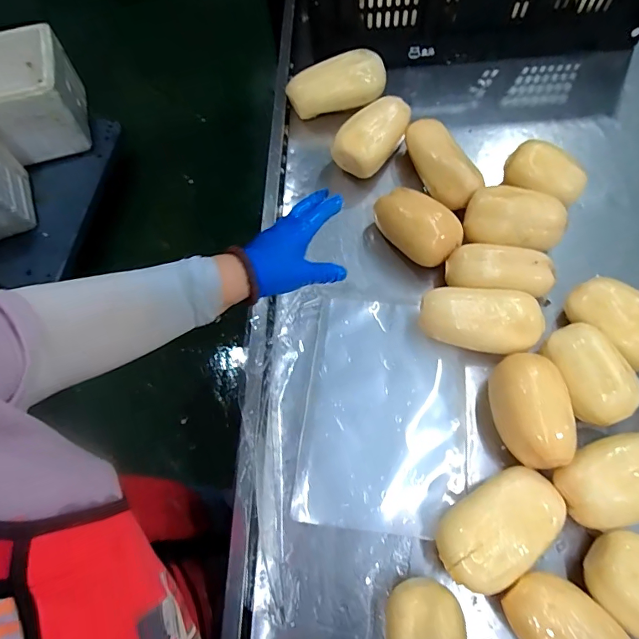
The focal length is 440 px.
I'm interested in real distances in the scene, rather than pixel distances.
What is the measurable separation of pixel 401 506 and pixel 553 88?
0.740 metres

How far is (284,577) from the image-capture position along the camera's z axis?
0.481 meters

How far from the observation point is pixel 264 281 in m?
0.468

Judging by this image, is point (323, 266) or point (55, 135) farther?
point (55, 135)

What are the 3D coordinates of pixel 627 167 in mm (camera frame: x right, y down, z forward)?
(493, -242, 683)

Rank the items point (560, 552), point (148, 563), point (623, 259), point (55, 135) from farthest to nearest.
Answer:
point (55, 135), point (623, 259), point (560, 552), point (148, 563)

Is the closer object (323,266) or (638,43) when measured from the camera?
(323,266)

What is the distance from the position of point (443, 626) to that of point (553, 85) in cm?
83.3

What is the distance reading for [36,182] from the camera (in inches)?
60.71

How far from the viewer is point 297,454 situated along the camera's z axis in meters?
0.537

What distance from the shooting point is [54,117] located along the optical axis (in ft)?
4.702

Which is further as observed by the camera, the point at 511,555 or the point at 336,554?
the point at 336,554

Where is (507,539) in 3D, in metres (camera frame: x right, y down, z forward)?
(0.188, 0.219, 0.431)

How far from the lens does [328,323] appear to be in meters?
0.598

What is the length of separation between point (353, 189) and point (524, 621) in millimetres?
593

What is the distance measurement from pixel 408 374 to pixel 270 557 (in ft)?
0.876

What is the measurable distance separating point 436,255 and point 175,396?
3.353ft

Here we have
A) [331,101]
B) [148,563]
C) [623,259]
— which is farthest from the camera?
[331,101]

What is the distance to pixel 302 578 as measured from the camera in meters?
0.481

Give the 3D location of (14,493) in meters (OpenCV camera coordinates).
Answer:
(-0.154, 0.088, 0.229)

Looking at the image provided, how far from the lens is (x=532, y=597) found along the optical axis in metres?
0.420

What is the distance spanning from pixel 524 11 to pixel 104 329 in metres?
0.823

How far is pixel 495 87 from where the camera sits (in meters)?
0.765
